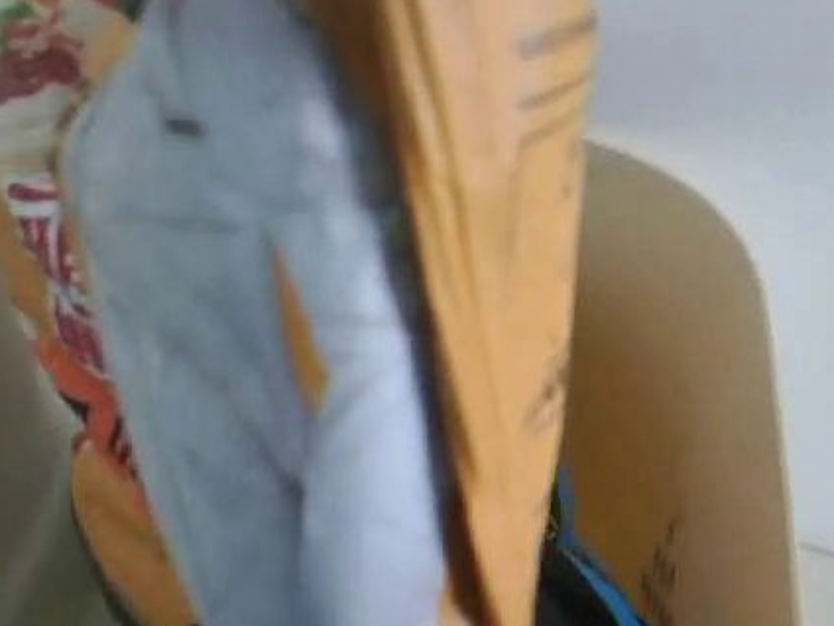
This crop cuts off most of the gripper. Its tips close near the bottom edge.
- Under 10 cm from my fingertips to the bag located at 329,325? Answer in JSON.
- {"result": true}
